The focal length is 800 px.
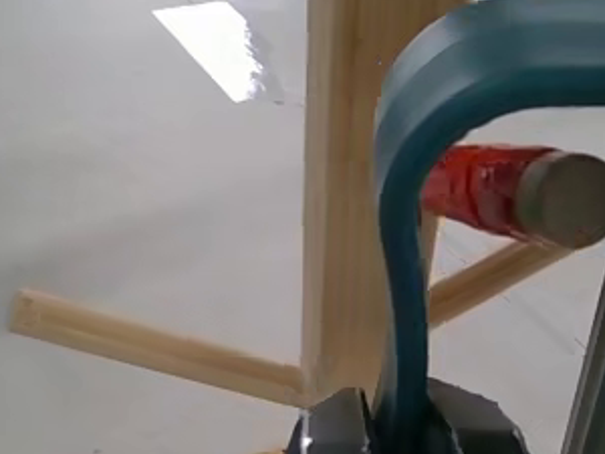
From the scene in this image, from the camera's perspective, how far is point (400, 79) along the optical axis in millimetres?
79

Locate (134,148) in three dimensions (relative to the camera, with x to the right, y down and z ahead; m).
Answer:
(-0.094, -0.043, 0.452)

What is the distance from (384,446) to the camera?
0.09 metres

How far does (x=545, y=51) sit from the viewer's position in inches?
2.77

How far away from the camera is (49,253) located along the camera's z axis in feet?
1.24

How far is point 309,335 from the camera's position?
16.4 cm

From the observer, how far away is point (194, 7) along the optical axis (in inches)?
24.21

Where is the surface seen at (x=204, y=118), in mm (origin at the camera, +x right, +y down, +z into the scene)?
(-58, -63, 482)

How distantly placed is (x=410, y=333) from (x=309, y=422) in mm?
15

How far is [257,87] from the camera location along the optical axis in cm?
51.5

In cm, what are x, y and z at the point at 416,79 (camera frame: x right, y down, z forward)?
(1.1, -1.4, 7.6)

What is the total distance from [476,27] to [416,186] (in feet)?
0.05

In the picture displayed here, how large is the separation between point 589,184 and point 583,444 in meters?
0.04

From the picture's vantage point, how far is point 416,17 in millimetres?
127

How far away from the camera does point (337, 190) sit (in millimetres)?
142
